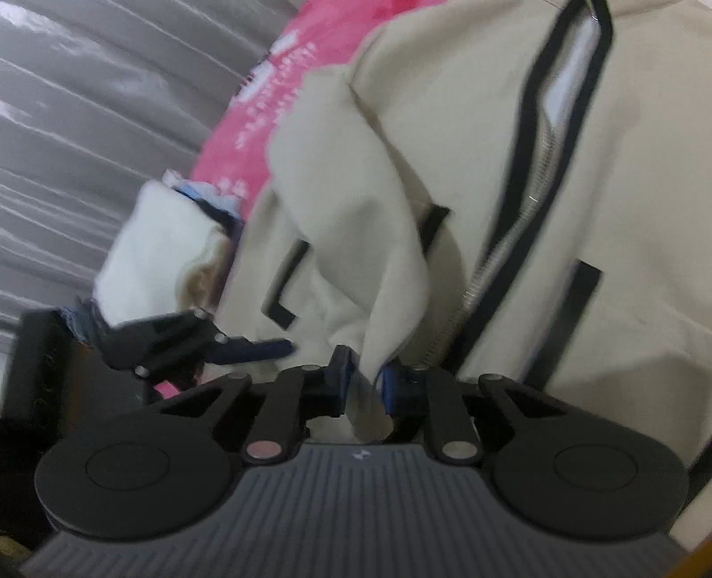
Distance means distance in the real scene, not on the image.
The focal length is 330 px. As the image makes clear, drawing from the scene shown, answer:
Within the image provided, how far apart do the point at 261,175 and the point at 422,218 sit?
296 millimetres

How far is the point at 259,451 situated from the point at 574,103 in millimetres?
257

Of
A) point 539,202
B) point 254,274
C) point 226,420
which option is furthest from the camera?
point 254,274

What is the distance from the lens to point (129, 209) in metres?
1.042

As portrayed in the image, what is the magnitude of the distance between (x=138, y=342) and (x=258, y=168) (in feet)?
1.086

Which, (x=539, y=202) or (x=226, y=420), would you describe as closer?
(x=226, y=420)

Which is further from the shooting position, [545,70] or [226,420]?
[545,70]

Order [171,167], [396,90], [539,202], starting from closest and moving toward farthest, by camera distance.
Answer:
[539,202] → [396,90] → [171,167]

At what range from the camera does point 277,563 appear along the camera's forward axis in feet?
0.109

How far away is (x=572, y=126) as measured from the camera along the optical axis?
6.60 inches

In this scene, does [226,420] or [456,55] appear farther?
[456,55]

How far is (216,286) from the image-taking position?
1.202ft

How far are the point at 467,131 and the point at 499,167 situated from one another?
0.145ft

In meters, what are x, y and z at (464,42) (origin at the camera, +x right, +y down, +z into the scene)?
(0.090, -0.220, 0.221)

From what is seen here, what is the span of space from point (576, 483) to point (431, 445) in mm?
31

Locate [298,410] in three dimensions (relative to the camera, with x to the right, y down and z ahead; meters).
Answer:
(-0.015, 0.028, 0.076)

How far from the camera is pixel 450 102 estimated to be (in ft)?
0.760

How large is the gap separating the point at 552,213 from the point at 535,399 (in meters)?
0.142

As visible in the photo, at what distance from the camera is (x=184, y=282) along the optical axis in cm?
35.4

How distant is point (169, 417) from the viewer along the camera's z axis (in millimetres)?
61

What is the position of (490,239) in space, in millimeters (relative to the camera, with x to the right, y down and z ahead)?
(80, -33, 195)

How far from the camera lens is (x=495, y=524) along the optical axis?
0.039 meters

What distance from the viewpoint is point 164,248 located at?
391 mm
